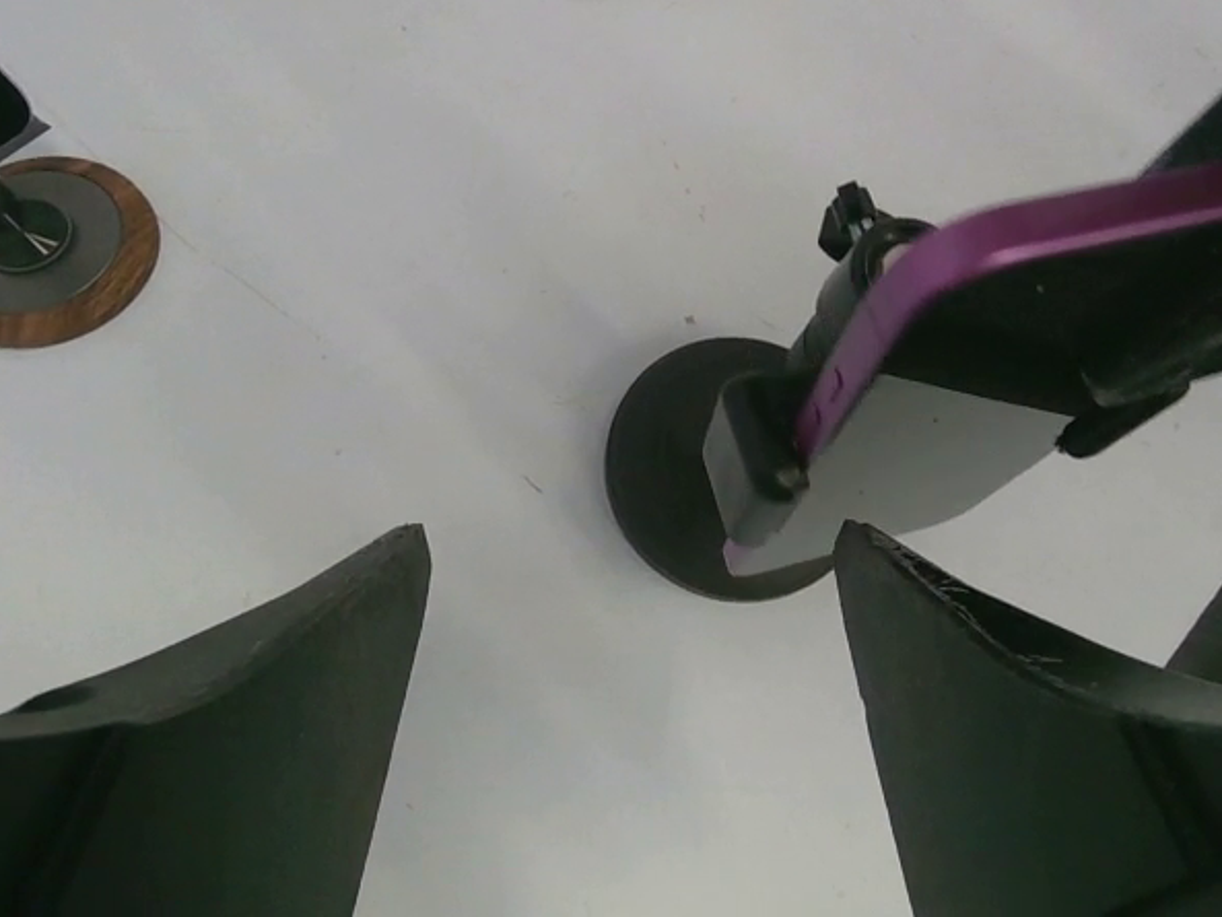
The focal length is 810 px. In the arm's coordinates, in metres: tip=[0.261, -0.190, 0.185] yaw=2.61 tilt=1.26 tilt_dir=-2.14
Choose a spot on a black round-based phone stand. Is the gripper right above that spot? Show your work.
Black round-based phone stand: at (662, 499)
Where the gripper would land: (599, 643)
Gap right in the picture: about 0.024 m
Gap up in the picture: about 0.055 m
Picture right, in the arm's axes = (cos(yaw), sin(yaw)) = (cos(2.61), sin(2.61)) = (-0.862, 0.507)
Picture up, in the arm's axes = (-sin(yaw), cos(yaw)) = (-0.507, -0.862)
Move = gap right * picture right + gap up * picture up = 0.024 * (-0.862, 0.507) + 0.055 * (-0.507, -0.862) = (-0.049, -0.035) m
Goal = tip + move = (0.261, -0.190) + (-0.049, -0.035) = (0.212, -0.225) m
Length of the move = sqrt((-0.049)^2 + (-0.035)^2) = 0.060 m
Lined up (within 0.02 m)? 0.060 >= 0.02, so no
